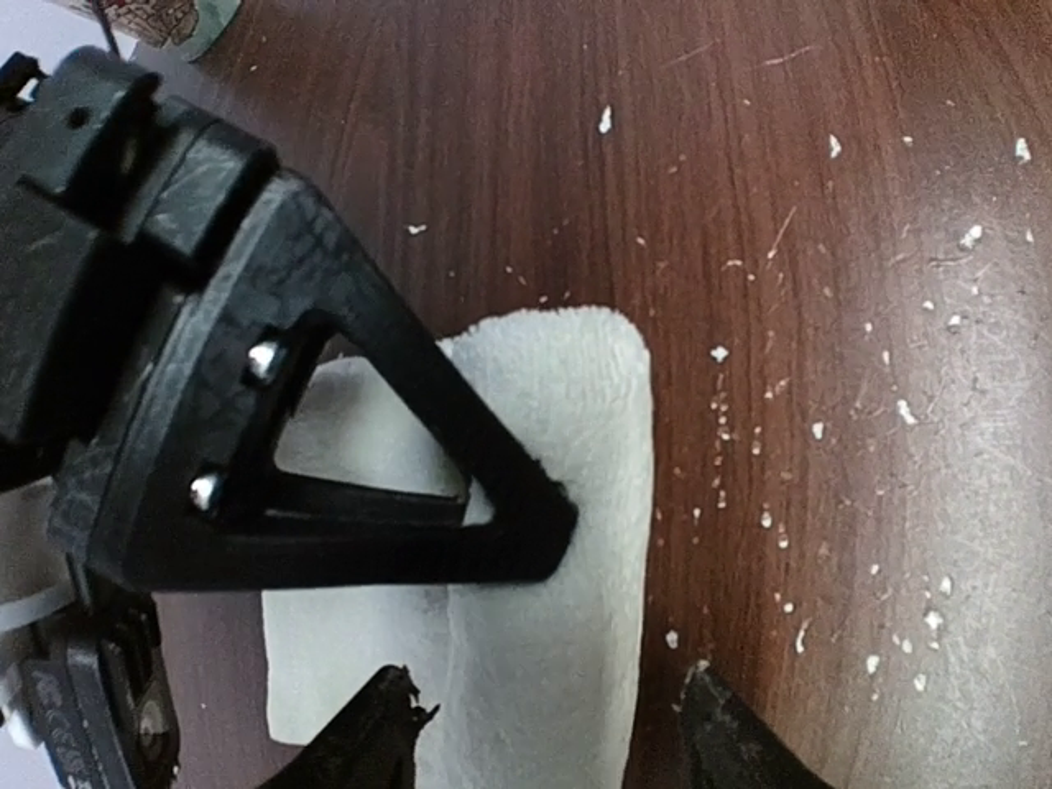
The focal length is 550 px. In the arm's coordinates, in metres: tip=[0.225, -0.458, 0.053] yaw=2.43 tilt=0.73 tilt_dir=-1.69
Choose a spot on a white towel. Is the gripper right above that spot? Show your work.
White towel: pixel (528, 666)
Where the gripper would land: (607, 656)
Error right in the picture ~ -0.018 m
Error up in the picture ~ -0.004 m
Picture right, in the arm's axes = (cos(yaw), sin(yaw)) = (cos(2.43), sin(2.43)) = (-0.757, 0.653)
Picture up, in the arm's axes = (-sin(yaw), cos(yaw)) = (-0.653, -0.757)
Move = error right * picture right + error up * picture up = -0.018 * (-0.757, 0.653) + (-0.004) * (-0.653, -0.757) = (0.016, -0.009) m
New position = tip + move = (0.225, -0.458) + (0.016, -0.009) = (0.241, -0.467) m
Length of the move = sqrt(0.016**2 + (-0.009)**2) = 0.018 m
Lined up (within 0.02 m)? 0.018 < 0.02, so yes
